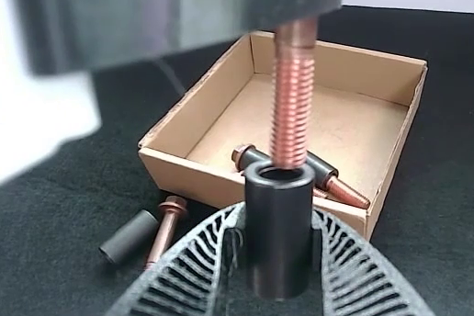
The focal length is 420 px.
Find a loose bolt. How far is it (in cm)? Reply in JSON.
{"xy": [164, 226], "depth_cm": 27.4}
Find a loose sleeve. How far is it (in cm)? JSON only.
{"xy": [128, 238], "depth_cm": 26.7}
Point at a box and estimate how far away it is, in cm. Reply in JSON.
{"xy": [343, 56], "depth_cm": 34.1}
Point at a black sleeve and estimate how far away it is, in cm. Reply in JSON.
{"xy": [278, 249], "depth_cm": 11.5}
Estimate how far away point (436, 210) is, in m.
0.275
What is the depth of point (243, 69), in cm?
37.5
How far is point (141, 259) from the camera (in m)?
0.269
